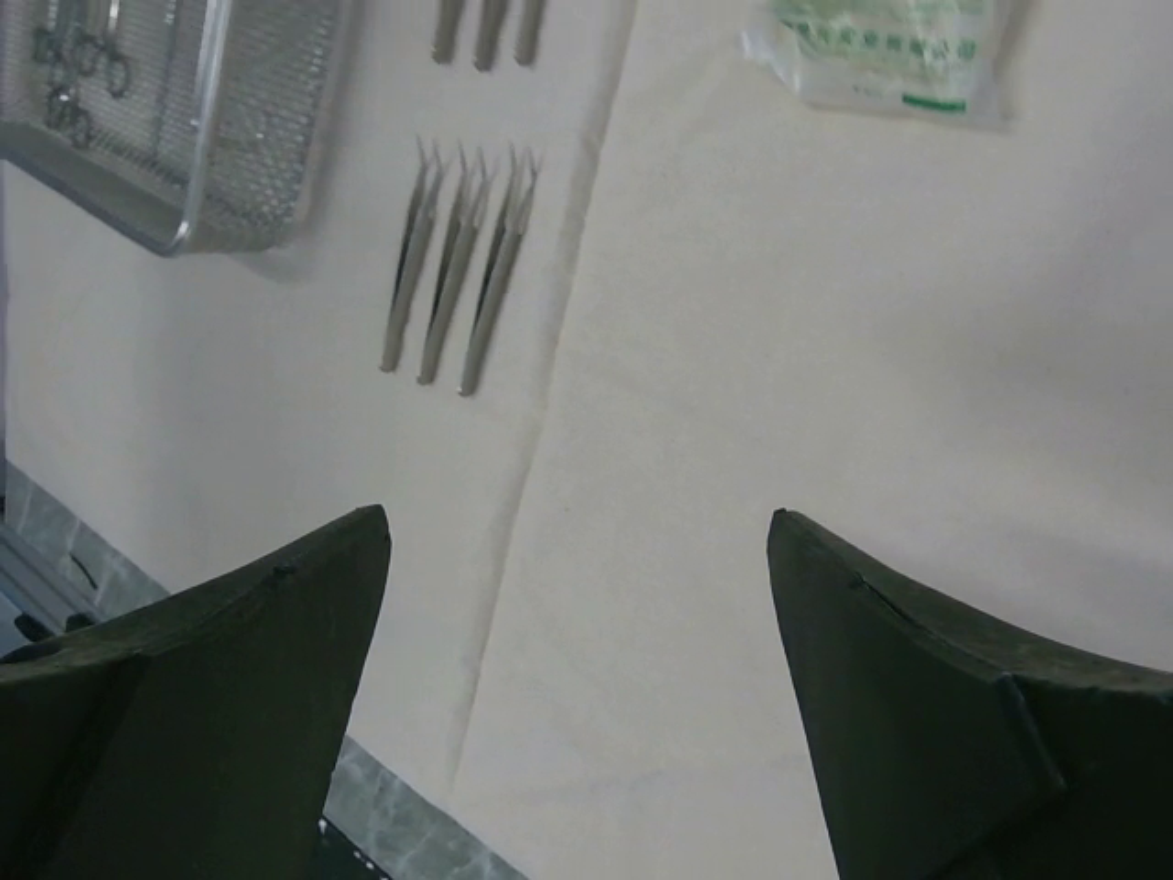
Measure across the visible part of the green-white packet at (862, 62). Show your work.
True span ≈ 7.6 cm
Endpoints: (763, 62), (994, 62)
Apparent span = 994 - 763 = 231 px
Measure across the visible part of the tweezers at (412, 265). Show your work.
True span ≈ 11.4 cm
Endpoints: (395, 369), (433, 147)
Apparent span = √((433 - 395)² + (369 - 147)²) = 225 px
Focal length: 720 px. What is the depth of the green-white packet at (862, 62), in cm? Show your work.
Distance from the camera = focal length × true span / apparent span = 720 × 7.6 / 231 = 23.7 cm
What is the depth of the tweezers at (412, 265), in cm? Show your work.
Distance from the camera = focal length × true span / apparent span = 720 × 11.4 / 225 = 36.5 cm
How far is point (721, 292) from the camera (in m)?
0.287
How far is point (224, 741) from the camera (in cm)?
8.5
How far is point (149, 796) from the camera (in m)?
0.071
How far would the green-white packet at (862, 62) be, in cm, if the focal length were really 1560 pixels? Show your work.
Distance from the camera = focal length × true span / apparent span = 1560 × 7.6 / 231 = 51.3 cm
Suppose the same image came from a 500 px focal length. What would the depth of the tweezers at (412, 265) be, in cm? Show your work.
Distance from the camera = focal length × true span / apparent span = 500 × 11.4 / 225 = 25.3 cm
